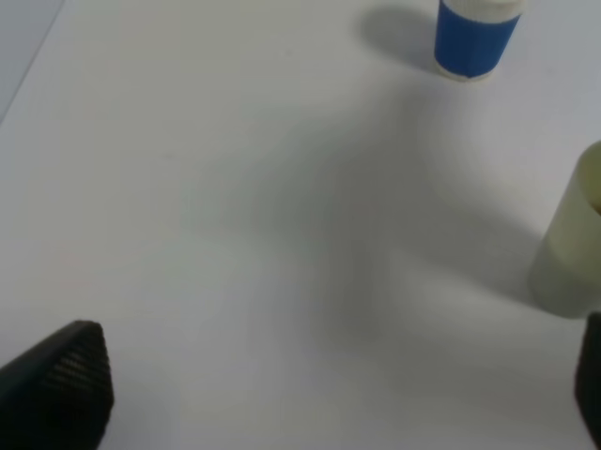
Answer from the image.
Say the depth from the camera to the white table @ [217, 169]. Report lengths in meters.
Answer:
0.43
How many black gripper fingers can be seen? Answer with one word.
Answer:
Two
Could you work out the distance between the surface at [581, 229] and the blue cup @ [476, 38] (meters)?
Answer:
0.21
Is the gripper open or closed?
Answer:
The gripper is open.
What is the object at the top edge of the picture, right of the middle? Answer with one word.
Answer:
Cup
